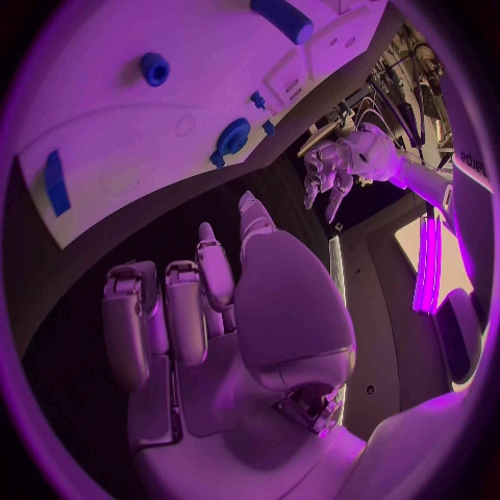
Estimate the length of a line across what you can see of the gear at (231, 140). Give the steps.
Real span ~ 5.6 cm
Opposite edges: (219, 153), (248, 124)
Span in the image = sqrt((248 - 219)**2 + (153 - 124)**2) = 41 px
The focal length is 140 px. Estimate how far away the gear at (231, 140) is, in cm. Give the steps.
Distance from the camera = focal length * real span / span in the image = 140 * 5.6 / 41 = 19.1 cm
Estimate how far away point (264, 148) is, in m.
0.397
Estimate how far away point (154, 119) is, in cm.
8.0
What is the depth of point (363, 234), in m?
2.075
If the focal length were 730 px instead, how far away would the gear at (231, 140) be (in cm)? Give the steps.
Distance from the camera = focal length * real span / span in the image = 730 * 5.6 / 41 = 99.7 cm
